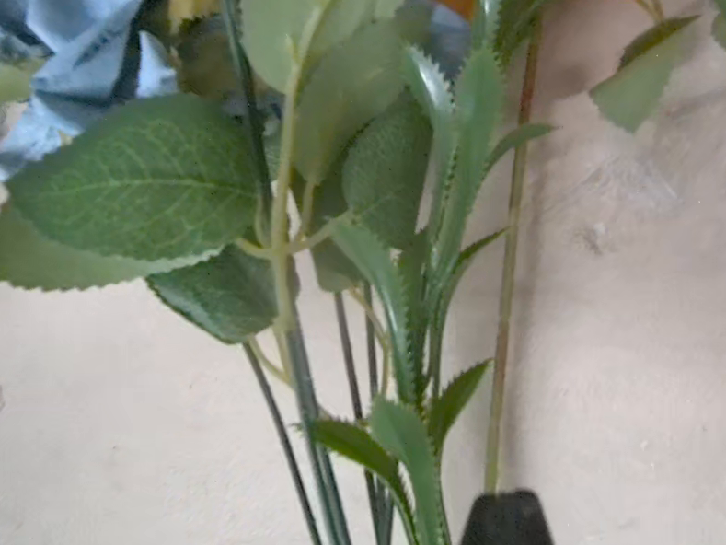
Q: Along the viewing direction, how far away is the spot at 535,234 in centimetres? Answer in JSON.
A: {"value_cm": 18.2}
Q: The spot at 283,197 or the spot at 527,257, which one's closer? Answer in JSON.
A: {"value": "spot at 283,197"}
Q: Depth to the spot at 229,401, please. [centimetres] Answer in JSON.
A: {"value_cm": 23.8}
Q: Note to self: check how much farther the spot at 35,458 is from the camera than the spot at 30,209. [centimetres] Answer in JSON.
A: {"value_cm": 13.8}
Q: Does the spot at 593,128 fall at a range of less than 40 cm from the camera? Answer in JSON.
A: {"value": true}
